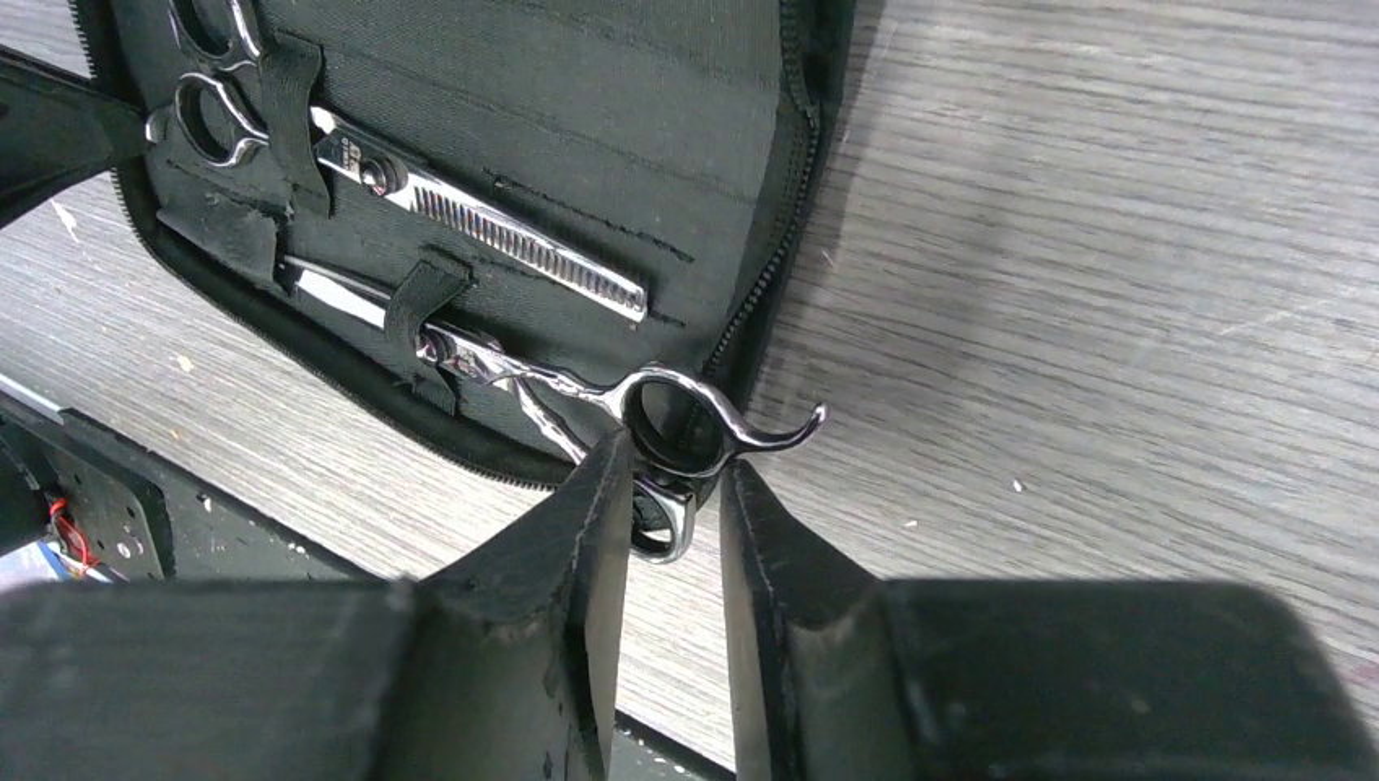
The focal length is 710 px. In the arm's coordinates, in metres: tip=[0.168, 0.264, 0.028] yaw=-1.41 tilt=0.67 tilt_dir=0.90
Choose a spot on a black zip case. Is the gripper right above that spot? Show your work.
Black zip case: at (620, 117)
Spot straight below the gripper: (697, 456)
Error right in the image ≈ -0.020 m
Error up in the image ≈ 0.069 m
Image right, in the arm's axes = (cos(yaw), sin(yaw)) = (cos(-1.41), sin(-1.41)) = (0.160, -0.987)
Image up, in the arm's axes = (-sin(yaw), cos(yaw)) = (0.987, 0.160)
Move = error right × image right + error up × image up = -0.020 × (0.160, -0.987) + 0.069 × (0.987, 0.160) = (0.065, 0.031) m
New position = tip + move = (0.168, 0.264) + (0.065, 0.031) = (0.233, 0.295) m
Distance to move = √(0.065² + 0.031²) = 0.072 m
Lined up (within 0.02 m)? 0.072 ≥ 0.02, so no
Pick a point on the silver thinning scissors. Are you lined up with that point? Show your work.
Silver thinning scissors: at (462, 350)
Spot straight below the gripper: (697, 456)
Error right in the image ≈ -0.066 m
Error up in the image ≈ 0.014 m
Image right, in the arm's axes = (cos(yaw), sin(yaw)) = (cos(-1.41), sin(-1.41)) = (0.160, -0.987)
Image up, in the arm's axes = (-sin(yaw), cos(yaw)) = (0.987, 0.160)
Move = error right × image right + error up × image up = -0.066 × (0.160, -0.987) + 0.014 × (0.987, 0.160) = (0.003, 0.067) m
New position = tip + move = (0.168, 0.264) + (0.003, 0.067) = (0.171, 0.331) m
Distance to move = √(0.003² + 0.067²) = 0.067 m
Lined up (within 0.02 m)? 0.067 ≥ 0.02, so no
